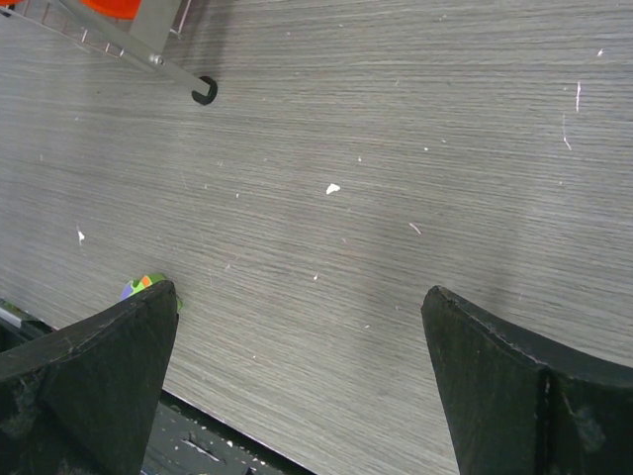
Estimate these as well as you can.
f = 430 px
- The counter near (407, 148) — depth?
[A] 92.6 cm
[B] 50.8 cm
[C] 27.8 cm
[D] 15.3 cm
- C
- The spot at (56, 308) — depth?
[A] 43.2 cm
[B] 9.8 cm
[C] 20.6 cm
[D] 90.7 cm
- A
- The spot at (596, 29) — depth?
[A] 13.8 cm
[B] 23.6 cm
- B
